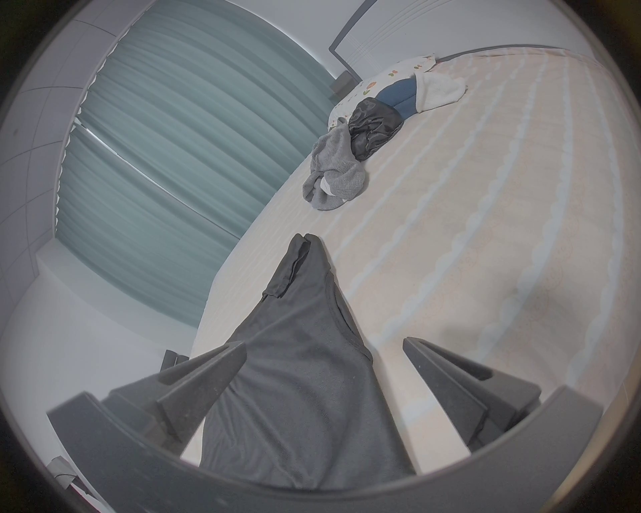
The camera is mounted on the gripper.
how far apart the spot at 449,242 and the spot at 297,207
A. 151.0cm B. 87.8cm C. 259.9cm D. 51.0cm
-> D.
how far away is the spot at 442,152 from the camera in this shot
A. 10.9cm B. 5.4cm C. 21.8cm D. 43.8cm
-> C.
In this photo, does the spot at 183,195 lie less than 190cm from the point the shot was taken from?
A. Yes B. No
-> A.
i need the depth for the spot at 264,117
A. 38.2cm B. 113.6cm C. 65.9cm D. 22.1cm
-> B.
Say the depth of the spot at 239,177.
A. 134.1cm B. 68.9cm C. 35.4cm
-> A.
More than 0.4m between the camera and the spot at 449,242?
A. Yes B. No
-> B.
